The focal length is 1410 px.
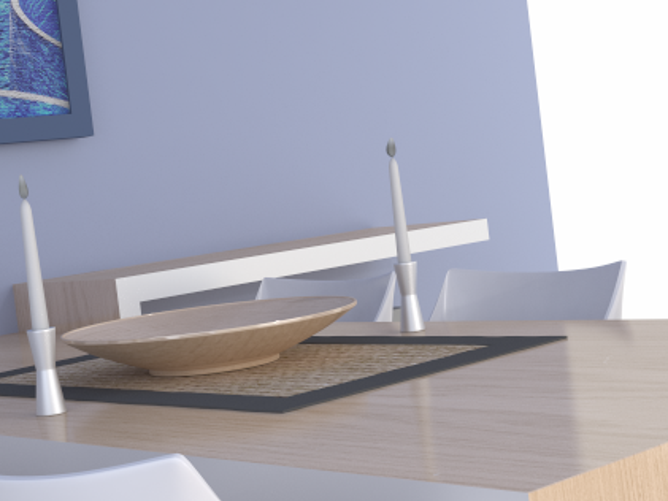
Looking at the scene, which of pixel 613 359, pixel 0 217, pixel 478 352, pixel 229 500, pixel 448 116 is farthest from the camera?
pixel 448 116

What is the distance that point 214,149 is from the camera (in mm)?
3983

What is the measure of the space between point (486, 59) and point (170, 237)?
1.48 metres

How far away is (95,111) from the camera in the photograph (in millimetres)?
3711

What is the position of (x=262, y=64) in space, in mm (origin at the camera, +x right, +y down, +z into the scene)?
(-210, -547, 4118)

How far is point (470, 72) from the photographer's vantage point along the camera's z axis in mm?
4746

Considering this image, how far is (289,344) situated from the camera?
224cm

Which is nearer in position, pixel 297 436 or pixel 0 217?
pixel 297 436

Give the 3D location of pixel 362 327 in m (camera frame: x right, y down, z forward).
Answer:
(0.05, 0.15, 2.68)

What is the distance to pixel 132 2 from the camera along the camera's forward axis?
3809mm

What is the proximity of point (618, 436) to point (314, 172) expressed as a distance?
2.89 metres

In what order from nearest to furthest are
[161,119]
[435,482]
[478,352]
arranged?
[435,482]
[478,352]
[161,119]

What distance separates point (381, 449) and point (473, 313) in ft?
4.73

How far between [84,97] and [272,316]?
1326mm

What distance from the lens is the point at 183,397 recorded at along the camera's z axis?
6.56 feet

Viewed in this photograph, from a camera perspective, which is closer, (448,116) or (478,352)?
(478,352)

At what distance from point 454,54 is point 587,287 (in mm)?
2107

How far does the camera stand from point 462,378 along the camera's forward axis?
1903mm

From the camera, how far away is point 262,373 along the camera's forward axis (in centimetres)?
217

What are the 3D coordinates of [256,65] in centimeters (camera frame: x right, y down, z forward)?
(-23, -54, 410)

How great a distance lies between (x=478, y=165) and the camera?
4.75 m

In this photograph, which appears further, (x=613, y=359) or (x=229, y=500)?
(x=613, y=359)

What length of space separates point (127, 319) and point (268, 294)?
861 mm
